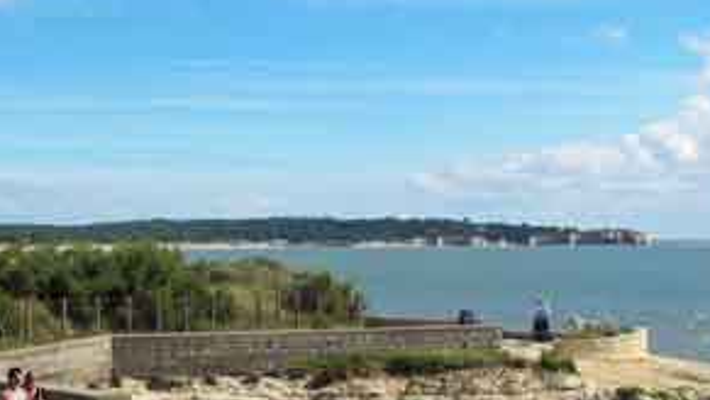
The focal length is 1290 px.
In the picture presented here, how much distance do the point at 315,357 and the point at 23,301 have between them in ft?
26.0

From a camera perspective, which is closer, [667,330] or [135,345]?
[135,345]

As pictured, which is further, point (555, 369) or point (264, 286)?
point (264, 286)

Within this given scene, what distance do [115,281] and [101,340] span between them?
628cm

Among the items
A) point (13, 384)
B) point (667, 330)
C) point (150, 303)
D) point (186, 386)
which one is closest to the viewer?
point (13, 384)

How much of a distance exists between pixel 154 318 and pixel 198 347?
4779 millimetres

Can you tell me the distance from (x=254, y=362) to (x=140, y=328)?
5065 mm

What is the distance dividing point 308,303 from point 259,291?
1620 mm

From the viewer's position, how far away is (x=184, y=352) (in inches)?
1171

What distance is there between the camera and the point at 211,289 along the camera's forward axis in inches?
1428

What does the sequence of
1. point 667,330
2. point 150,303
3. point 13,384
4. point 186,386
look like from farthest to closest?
point 667,330
point 150,303
point 186,386
point 13,384

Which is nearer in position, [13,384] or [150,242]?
[13,384]

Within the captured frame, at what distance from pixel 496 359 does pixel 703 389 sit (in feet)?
15.9

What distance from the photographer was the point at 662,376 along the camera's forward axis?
32750 mm

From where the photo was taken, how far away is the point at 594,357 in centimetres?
3493

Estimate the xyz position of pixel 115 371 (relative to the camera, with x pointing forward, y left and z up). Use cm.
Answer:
(2888, 542, -391)

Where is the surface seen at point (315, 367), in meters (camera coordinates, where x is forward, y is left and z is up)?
(29.71, 0.91, -3.85)

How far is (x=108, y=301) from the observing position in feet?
112

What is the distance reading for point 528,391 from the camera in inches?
1169

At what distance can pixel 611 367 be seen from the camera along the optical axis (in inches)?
1340

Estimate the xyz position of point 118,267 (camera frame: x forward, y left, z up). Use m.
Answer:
(35.80, 6.64, -1.89)

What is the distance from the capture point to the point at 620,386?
30.6 meters

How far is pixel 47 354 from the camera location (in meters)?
26.5
